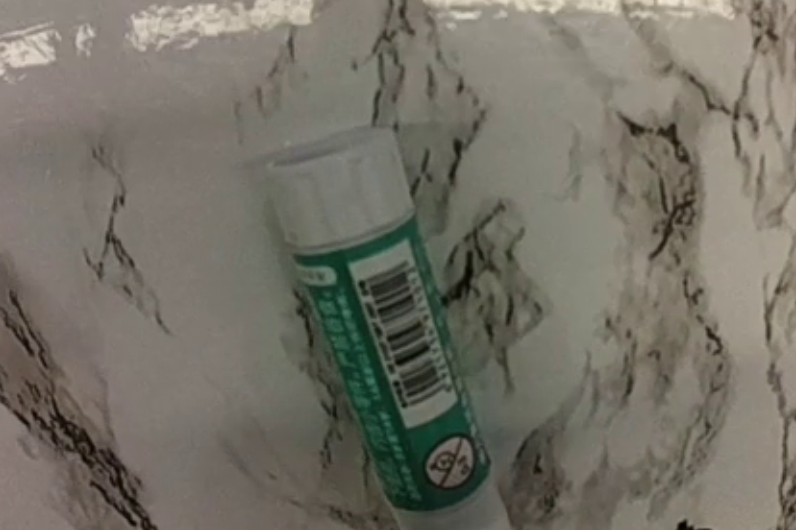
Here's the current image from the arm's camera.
> Report the depth value at the green printed label. Give it in cm. Reply in plain English.
It's roughly 9.1 centimetres from the lens.
> how wide would u say the green printed label is
Give it in cm. Reply in plain English.
About 1.7 centimetres across.
> Camera-to-small white cap at pixel 339,189 range? Give it in cm. Reply in plain English.
That's 8.6 centimetres.
> What's the distance between the small white cap at pixel 339,189 and the green printed label at pixel 373,290? Give it in cm. Reply in plain English.
Roughly 1.5 centimetres.
